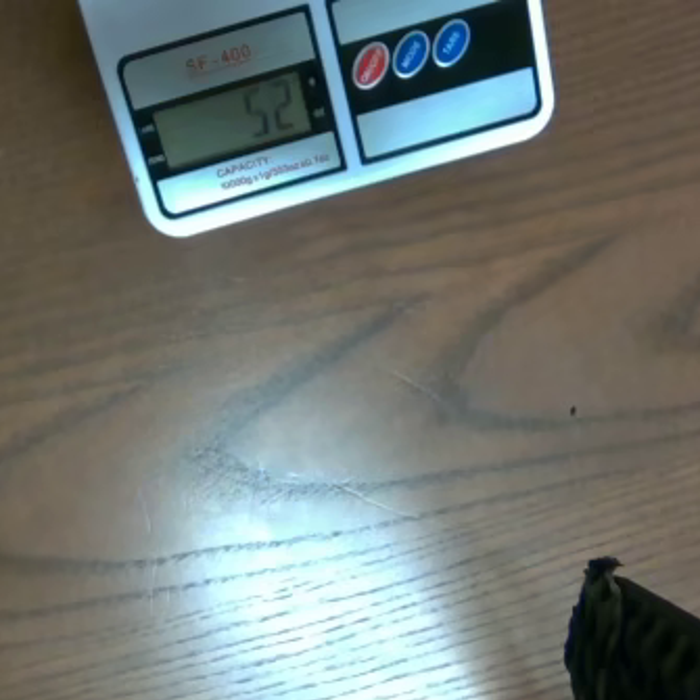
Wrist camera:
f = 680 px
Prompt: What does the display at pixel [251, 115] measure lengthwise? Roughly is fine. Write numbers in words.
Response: Two inches

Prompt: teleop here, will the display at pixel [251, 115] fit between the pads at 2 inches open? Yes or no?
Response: Yes

